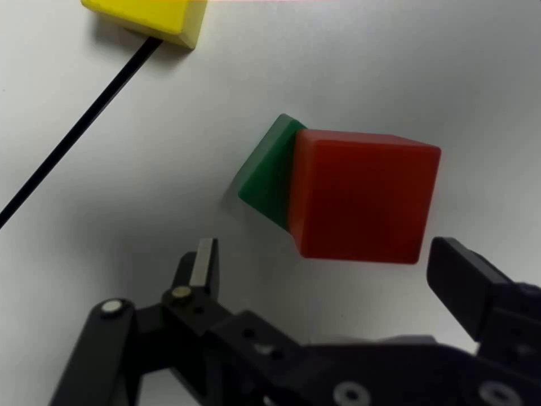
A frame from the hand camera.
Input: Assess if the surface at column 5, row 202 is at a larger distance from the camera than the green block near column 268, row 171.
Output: Yes.
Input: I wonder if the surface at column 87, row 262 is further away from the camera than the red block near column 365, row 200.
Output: Yes.
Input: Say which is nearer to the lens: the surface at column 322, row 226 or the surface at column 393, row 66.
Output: I'd say the surface at column 322, row 226.
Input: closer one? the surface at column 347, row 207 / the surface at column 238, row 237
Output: The surface at column 347, row 207 is nearer.
